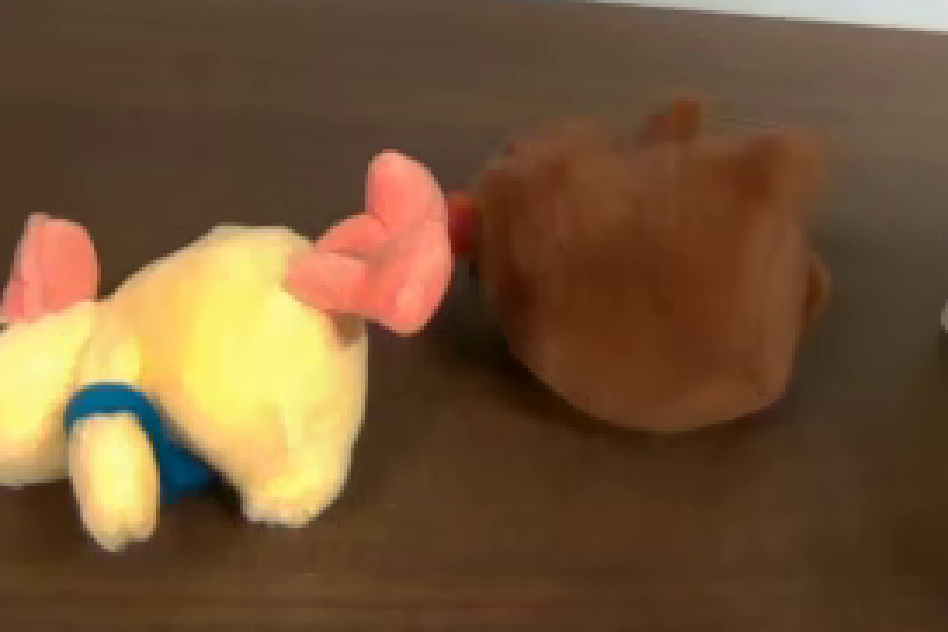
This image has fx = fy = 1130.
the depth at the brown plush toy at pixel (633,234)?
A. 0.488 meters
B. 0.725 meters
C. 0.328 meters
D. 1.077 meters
C.
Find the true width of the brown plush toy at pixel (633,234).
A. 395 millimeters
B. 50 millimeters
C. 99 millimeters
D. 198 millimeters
C.
